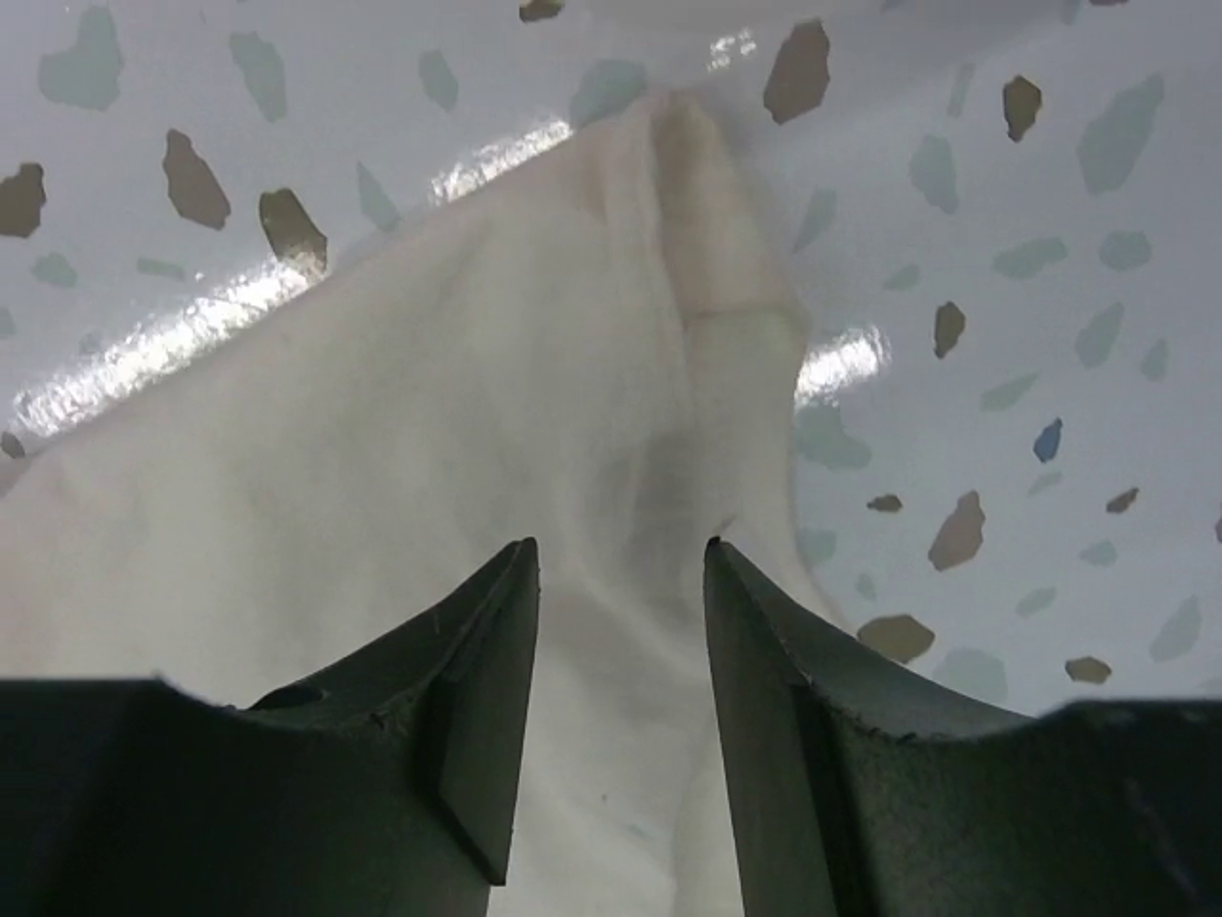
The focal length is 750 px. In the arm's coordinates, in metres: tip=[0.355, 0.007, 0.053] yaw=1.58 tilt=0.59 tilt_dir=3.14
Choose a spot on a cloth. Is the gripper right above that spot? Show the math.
Cloth: at (562, 363)
Going straight down, the gripper lands at: (619, 500)
Gap right in the picture ≈ -0.013 m
Gap up in the picture ≈ 0.034 m
Picture right, in the arm's axes = (cos(yaw), sin(yaw)) = (cos(1.58), sin(1.58)) = (-0.009, 1.000)
Picture up, in the arm's axes = (-sin(yaw), cos(yaw)) = (-1.000, -0.009)
Move = gap right * picture right + gap up * picture up = -0.013 * (-0.009, 1.000) + 0.034 * (-1.000, -0.009) = (-0.034, -0.013) m
Goal = tip + move = (0.355, 0.007) + (-0.034, -0.013) = (0.321, -0.006) m
Length of the move = sqrt((-0.034)^2 + (-0.013)^2) = 0.036 m
Lined up (within 0.02 m)? 0.036 >= 0.02, so no
